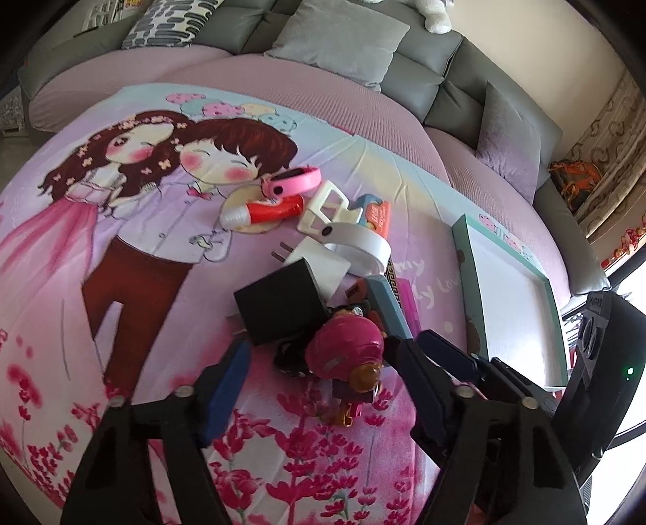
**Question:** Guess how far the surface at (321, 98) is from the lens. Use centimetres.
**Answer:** 43.6 cm

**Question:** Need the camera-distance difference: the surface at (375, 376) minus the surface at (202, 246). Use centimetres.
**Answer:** -6.4 cm

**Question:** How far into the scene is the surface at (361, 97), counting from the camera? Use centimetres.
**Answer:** 52.2 cm

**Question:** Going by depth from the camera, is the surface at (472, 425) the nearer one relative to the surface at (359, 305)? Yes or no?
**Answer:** Yes

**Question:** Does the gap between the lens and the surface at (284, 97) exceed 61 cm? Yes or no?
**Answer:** No

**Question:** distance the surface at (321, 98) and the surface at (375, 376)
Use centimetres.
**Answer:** 54.5 cm

